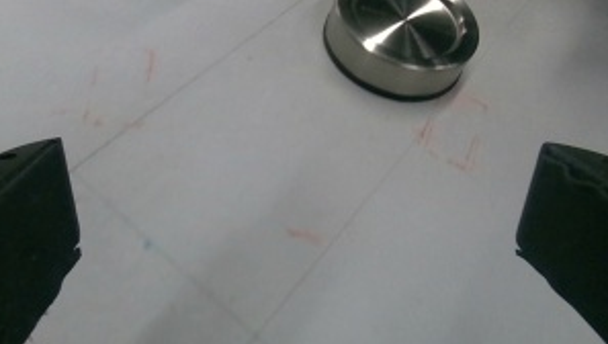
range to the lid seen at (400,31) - 8 in
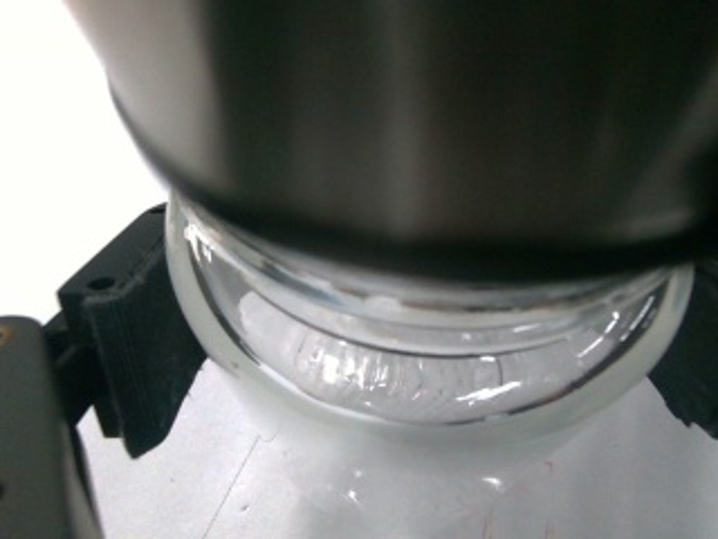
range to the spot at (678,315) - 3 in
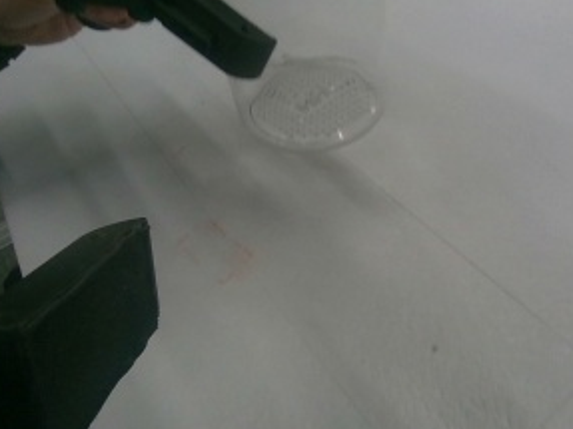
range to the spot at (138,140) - 13 in
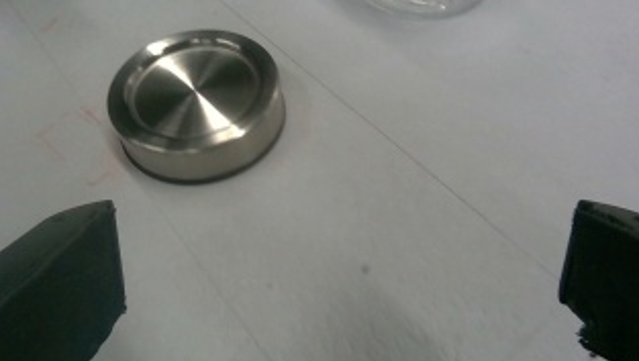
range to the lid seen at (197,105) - 7 in
